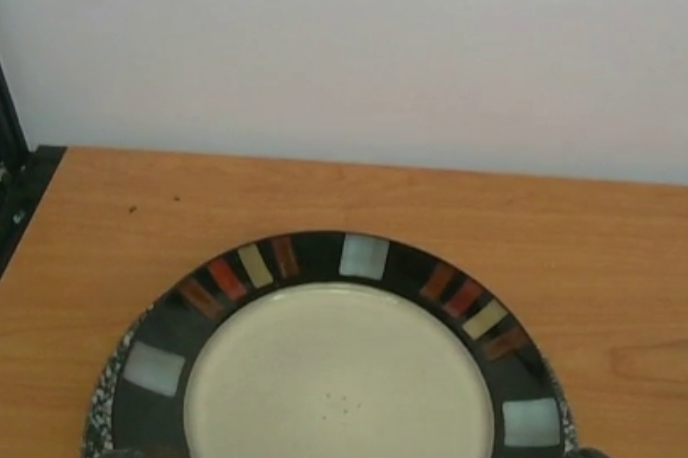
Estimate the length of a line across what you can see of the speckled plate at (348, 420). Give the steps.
True size ≈ 25.5 cm
Edge pixels: (85, 440), (574, 440)
Apparent size = 574 − 85 = 489 px
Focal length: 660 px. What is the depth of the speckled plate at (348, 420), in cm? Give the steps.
Distance from the camera = focal length × true size ÷ apparent size = 660 × 25.5 ÷ 489 = 34.4 cm
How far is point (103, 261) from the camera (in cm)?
47.0
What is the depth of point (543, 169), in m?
0.587
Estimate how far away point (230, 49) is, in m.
0.514
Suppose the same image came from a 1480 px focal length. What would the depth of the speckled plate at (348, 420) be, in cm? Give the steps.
Distance from the camera = focal length × true size ÷ apparent size = 1480 × 25.5 ÷ 489 = 77.2 cm
